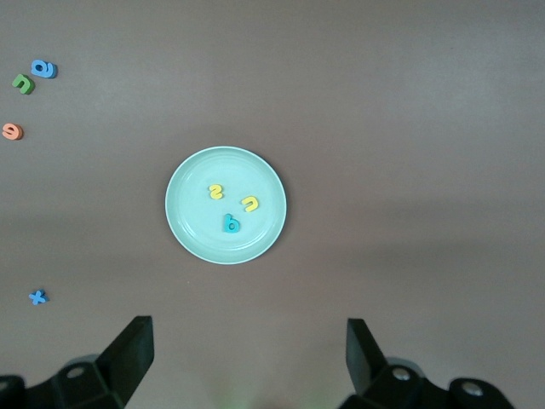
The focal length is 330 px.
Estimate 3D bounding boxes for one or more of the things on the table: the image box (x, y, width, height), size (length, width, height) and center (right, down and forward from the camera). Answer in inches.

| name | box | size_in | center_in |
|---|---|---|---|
| turquoise plate | [165, 147, 122, 117] | [7.6, 7.6, 0.8] | [-3.0, 0.1, 21.9] |

